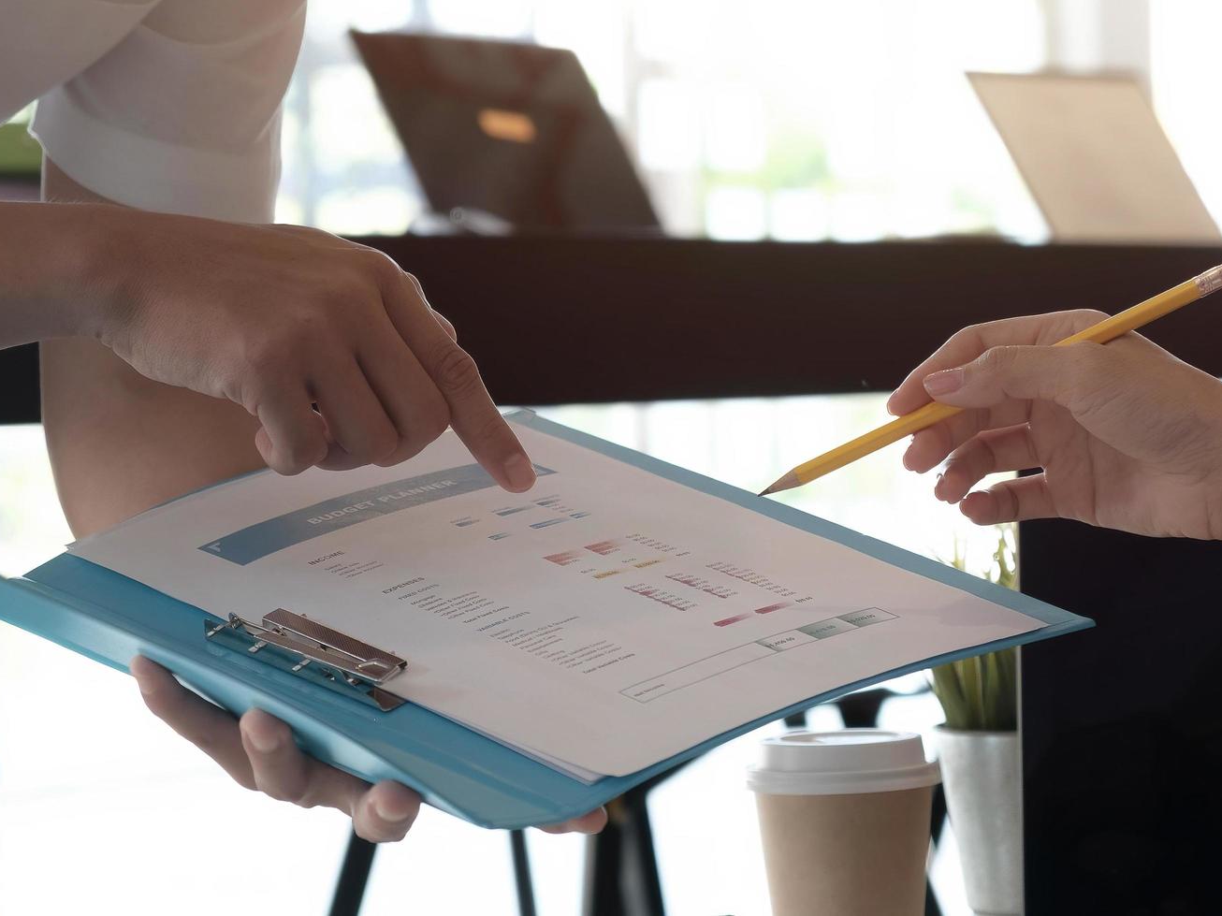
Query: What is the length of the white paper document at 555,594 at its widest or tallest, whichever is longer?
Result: about 13.1 in
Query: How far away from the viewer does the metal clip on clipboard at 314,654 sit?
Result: about 24.9 in
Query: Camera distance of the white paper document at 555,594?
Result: about 27.6 in
